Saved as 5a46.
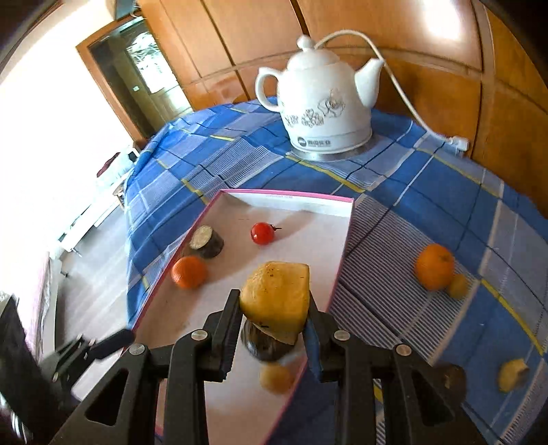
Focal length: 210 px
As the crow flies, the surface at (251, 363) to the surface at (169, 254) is 18.7 cm.
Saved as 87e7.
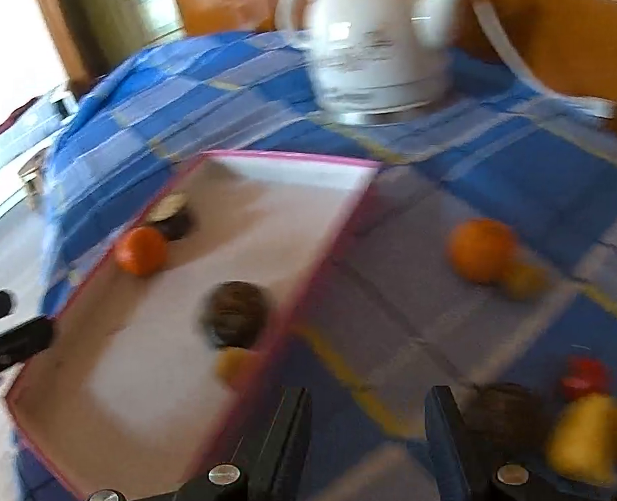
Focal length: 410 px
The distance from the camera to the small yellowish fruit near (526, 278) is 22.0 cm.
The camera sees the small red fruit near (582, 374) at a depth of 17.0 cm.
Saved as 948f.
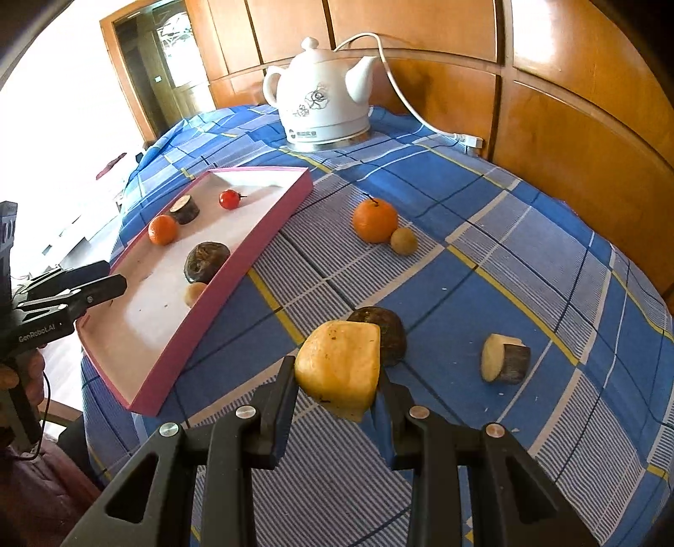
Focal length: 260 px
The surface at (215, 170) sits 33.5 cm from the camera.
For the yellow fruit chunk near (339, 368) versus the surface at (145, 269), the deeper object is the surface at (145, 269).
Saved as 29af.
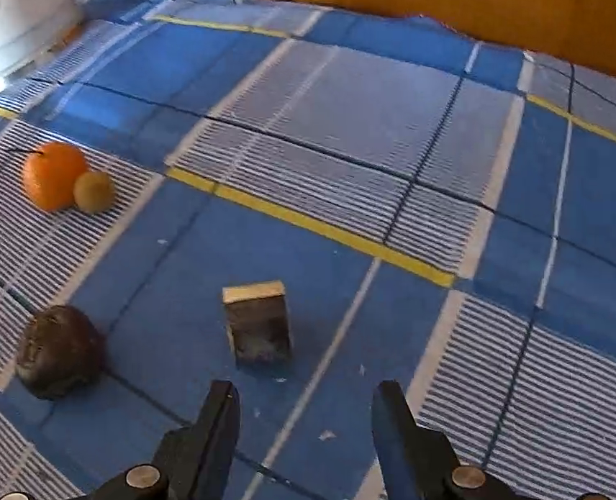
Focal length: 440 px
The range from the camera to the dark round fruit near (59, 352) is 16.2 cm.
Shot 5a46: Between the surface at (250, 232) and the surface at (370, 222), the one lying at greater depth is the surface at (250, 232).
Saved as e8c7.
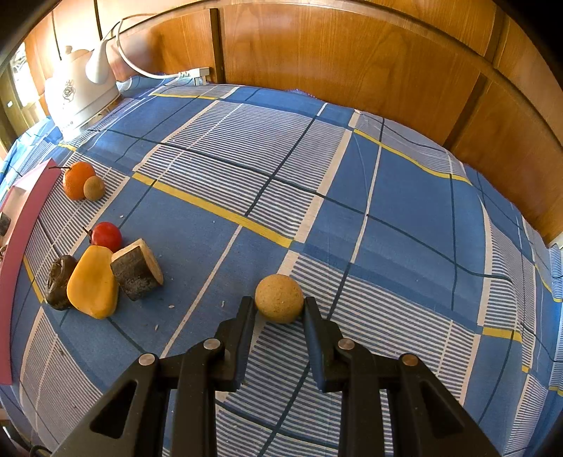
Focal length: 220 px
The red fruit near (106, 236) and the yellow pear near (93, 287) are 4.2 cm apart.
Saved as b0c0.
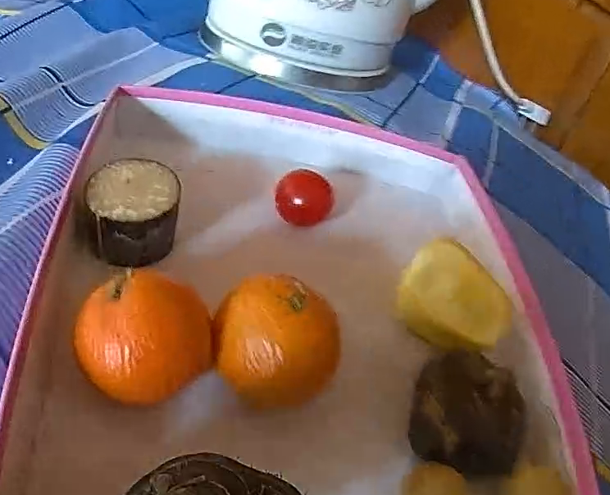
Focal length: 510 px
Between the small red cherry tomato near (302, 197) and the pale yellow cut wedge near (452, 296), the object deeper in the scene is the small red cherry tomato.
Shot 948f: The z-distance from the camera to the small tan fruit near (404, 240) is 21.1 cm.
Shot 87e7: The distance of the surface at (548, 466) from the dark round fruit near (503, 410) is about 4.3 cm.
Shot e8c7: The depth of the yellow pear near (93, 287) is 9.5 cm.
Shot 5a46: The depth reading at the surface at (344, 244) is 17.8 cm.
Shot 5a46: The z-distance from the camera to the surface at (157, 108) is 309.5 cm.
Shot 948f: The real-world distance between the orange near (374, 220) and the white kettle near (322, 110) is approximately 23.4 cm.
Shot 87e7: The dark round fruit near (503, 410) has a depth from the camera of 16.6 cm.
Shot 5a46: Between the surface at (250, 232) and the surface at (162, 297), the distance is 14.1 cm.
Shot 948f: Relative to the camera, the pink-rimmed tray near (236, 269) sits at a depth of 21.5 cm.
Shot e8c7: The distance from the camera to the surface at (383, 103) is 22.7 cm.
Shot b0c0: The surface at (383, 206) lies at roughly 26.3 cm from the camera.
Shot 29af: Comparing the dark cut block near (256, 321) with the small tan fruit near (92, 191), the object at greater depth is the small tan fruit.
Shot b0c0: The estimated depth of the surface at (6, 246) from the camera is 15.5 cm.
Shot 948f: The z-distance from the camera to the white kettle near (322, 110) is 31.1 cm.
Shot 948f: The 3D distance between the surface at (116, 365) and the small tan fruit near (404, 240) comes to 30.6 cm.
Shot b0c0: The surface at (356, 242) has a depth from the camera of 23.4 cm.
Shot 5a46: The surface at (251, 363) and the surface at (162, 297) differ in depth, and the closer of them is the surface at (251, 363).
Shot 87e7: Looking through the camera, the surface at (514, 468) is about 6.8 cm away.
